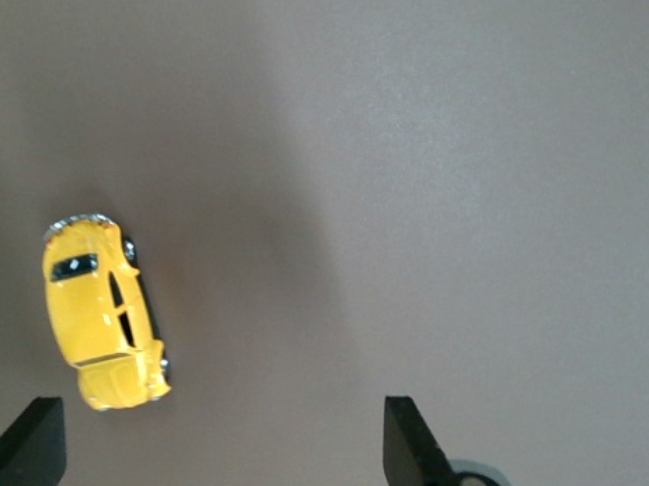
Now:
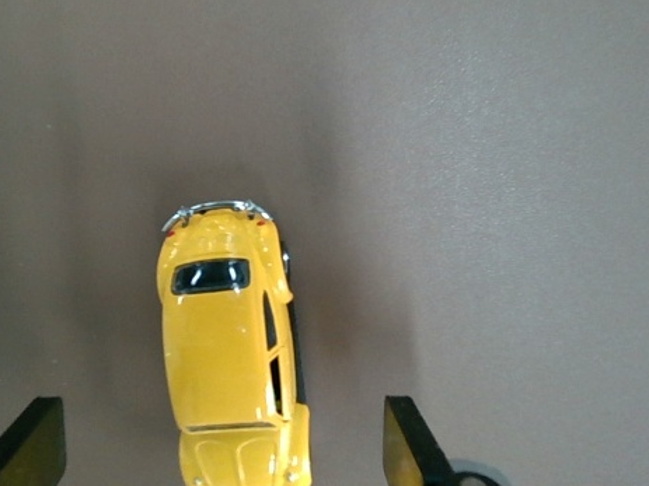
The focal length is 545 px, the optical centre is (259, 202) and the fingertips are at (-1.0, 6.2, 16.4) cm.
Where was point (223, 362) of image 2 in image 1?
[89, 320]
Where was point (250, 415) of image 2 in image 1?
[111, 349]
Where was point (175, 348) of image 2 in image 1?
[59, 316]
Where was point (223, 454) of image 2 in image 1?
[103, 378]
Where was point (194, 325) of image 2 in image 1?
[68, 300]
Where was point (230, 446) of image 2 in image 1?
[106, 372]
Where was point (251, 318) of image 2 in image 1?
[102, 290]
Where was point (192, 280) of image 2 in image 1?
[64, 271]
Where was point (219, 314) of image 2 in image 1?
[82, 291]
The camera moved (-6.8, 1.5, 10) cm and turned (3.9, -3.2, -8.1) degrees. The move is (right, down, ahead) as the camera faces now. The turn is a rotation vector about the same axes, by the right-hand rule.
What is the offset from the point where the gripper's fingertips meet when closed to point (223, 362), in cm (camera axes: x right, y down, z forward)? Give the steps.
Same point in image 1: (89, 320)
Lens distortion: small
With the camera's turn undone = (89, 320) rotated by (-3.9, 3.2, 8.1) degrees = (102, 334)
Parallax in x = 102 - 223 = -121 px
Pixels from centre = 102 - 259 = -157 px
Depth = (focal length * move right - pixels from centre * move ahead) / parallax = (545 * (-6.8) - (-157) * 10) / (-121) = (-3706 - (-1570)) / (-121) = -2136 / (-121) = 17.7 cm
Right of the camera = (x - centre x) * depth / focal length = (223 - 259) * 17.7 / 545 = -1.2 cm
Down from the camera = (y - centre y) * depth / focal length = (362 - 202) * 17.7 / 545 = 5.2 cm
From the fingertips = (right, down, depth) - fingertips = (-1.2, 5.2, 17.7) - (-1.0, 6.2, 16.4) = (-0.2, -1.0, 1.3) cm
Between the fingers? maybe
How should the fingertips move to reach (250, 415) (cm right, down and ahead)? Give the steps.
Same point in image 1: (111, 349)
Lens distortion: small
With the camera's turn undone = (111, 349) rotated by (-3.9, 3.2, 8.1) degrees = (119, 366)
Parallax in x = 119 - 250 = -131 px
Pixels from centre = 119 - 259 = -140 px
Depth = (focal length * move right - pixels from centre * move ahead) / parallax = (545 * (-6.8) - (-140) * 10) / (-131) = (-3706 - (-1400)) / (-131) = -2306 / (-131) = 17.6 cm
Right of the camera = (x - centre x) * depth / focal length = (250 - 259) * 17.6 / 545 = -0.3 cm
Down from the camera = (y - centre y) * depth / focal length = (415 - 202) * 17.6 / 545 = 6.9 cm
From the fingertips = (right, down, depth) - fingertips = (-0.3, 6.9, 17.6) - (-1.0, 6.2, 16.4) = (0.7, 0.7, 1.2) cm
Between the fingers? maybe
